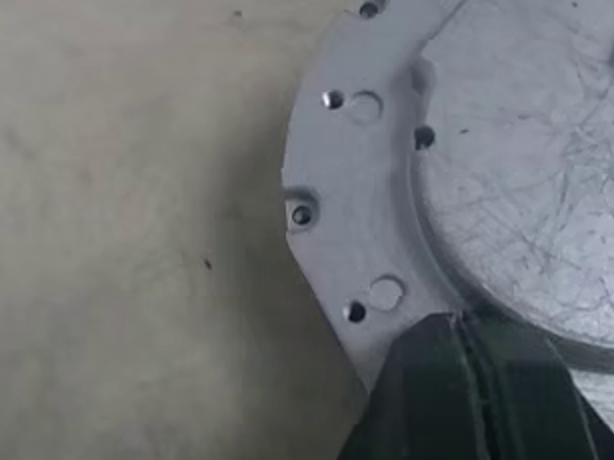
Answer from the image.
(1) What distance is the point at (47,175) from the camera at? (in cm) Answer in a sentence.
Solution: Looking through the camera, the point at (47,175) is about 13.3 cm away.
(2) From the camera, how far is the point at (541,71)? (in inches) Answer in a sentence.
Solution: The estimated depth of the point at (541,71) from the camera is 4.1 in.
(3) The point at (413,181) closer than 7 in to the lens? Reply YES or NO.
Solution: YES
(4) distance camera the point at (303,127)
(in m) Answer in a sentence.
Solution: The point at (303,127) has a depth from the camera of 0.112 m.
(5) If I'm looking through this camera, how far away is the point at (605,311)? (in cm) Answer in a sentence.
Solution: The depth of the point at (605,311) is 9.2 cm.
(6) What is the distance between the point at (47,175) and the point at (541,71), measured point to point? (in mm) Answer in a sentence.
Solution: Going straight from the point at (47,175) to the point at (541,71) covers 79 mm.
